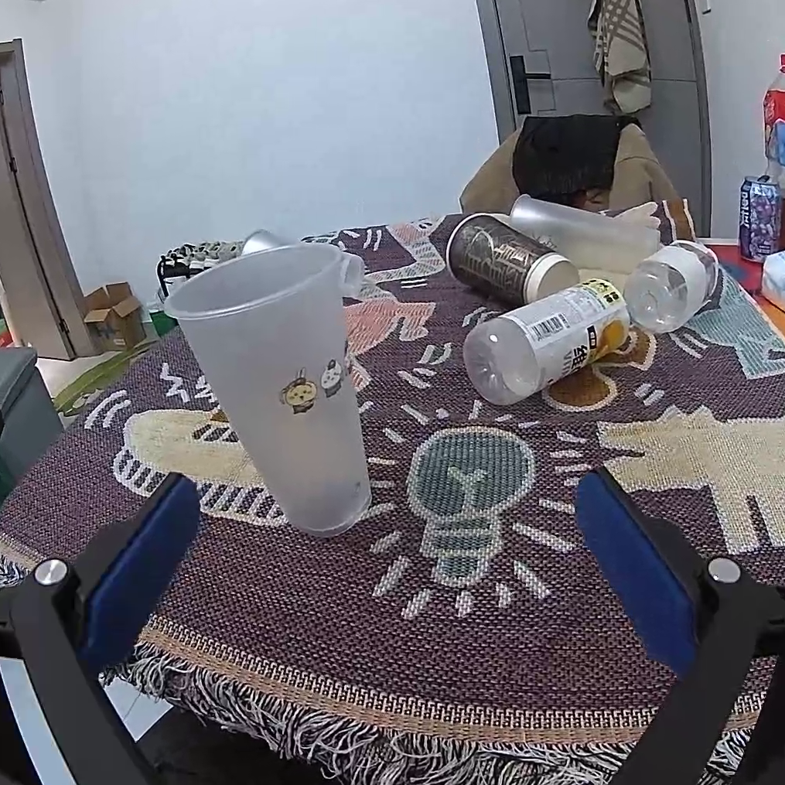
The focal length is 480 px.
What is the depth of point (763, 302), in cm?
41.4
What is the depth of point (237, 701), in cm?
16.6
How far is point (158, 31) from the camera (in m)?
1.81
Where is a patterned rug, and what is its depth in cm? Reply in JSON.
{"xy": [447, 649], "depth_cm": 18.4}
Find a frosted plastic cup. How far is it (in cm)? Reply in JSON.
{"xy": [262, 320], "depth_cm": 18.9}
